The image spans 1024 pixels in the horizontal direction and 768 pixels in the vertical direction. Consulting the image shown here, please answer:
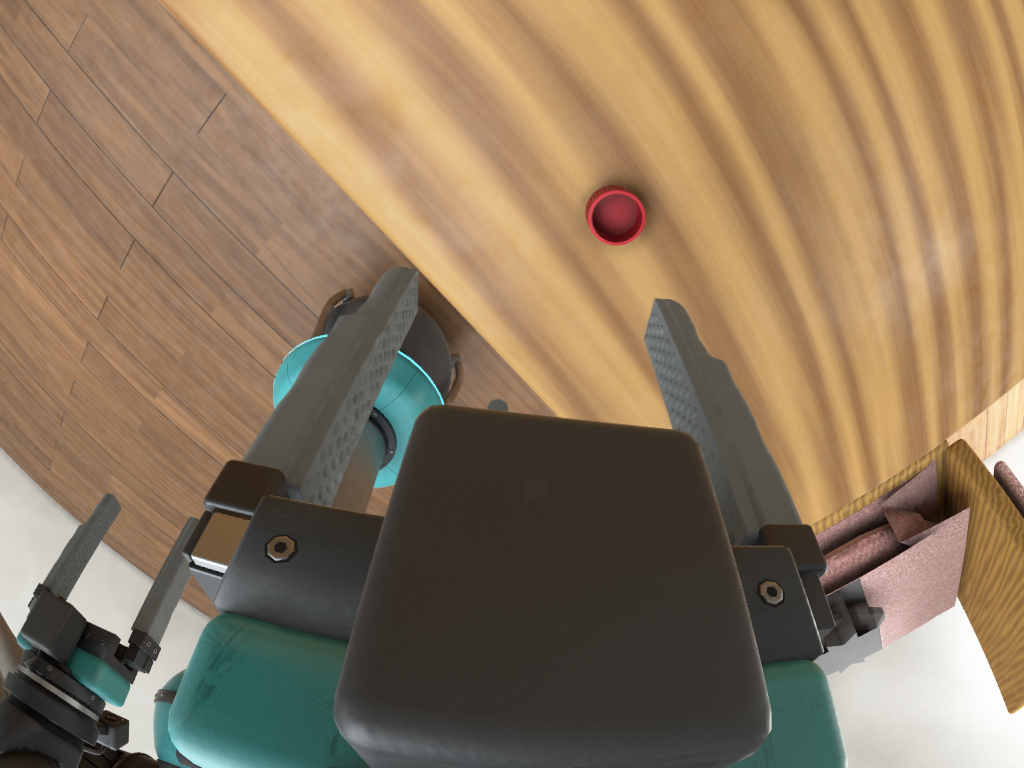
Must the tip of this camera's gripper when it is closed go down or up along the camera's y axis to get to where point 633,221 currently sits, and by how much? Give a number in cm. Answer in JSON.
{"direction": "up", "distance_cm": 7.0}

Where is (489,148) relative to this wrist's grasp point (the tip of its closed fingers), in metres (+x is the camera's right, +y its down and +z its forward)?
(-0.021, -0.107, 0.093)

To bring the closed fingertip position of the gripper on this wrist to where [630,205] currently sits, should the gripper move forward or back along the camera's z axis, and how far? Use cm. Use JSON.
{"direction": "forward", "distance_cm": 10.7}

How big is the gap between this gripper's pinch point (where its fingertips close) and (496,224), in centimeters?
13.9

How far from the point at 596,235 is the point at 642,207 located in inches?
1.24

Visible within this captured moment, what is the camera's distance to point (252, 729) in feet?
0.121

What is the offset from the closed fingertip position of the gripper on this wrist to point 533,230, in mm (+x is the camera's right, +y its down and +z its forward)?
(5, -65, 121)

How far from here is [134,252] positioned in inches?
42.47

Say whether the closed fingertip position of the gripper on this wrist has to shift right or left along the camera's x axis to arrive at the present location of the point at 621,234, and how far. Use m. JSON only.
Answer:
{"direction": "right", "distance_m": 0.059}

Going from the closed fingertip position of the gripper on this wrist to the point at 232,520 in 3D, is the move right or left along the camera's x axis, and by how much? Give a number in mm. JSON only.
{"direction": "left", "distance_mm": 53}

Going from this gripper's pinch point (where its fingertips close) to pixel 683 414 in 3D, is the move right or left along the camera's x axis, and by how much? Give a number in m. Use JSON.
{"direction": "right", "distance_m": 0.037}

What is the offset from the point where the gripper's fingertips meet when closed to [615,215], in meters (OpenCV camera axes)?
(0.054, -0.073, 0.111)

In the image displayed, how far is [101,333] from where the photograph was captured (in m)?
1.232

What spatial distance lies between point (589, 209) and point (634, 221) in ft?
0.108

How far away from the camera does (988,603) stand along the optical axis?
0.843 meters

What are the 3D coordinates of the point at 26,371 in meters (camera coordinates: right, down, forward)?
(-2.037, -0.052, 1.336)

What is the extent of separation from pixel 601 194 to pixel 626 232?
0.034m

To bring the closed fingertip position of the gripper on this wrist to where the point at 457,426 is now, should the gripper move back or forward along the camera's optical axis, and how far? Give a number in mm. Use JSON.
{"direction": "back", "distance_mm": 118}

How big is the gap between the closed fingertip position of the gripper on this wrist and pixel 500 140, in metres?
0.144

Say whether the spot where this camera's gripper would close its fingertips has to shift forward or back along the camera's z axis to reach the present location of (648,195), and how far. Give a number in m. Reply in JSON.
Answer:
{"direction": "forward", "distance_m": 0.105}
